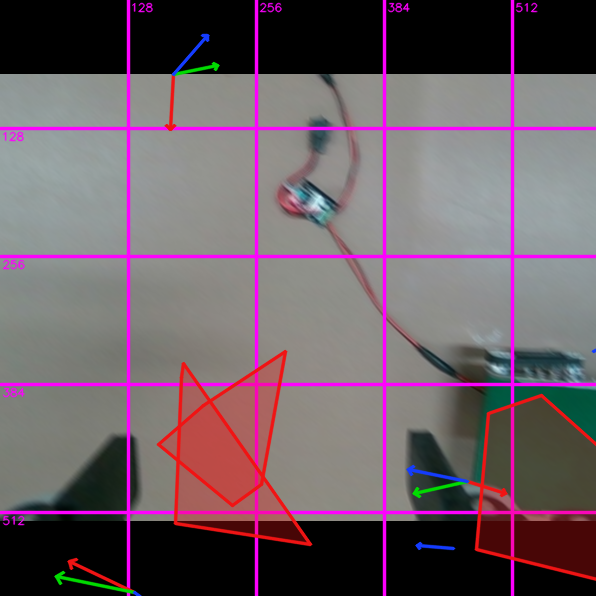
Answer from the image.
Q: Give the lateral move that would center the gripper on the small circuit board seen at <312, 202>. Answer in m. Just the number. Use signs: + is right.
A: 0.02
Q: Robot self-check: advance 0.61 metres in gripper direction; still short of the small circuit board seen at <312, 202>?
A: no
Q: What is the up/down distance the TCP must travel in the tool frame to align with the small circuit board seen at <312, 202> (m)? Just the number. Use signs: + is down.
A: -0.11
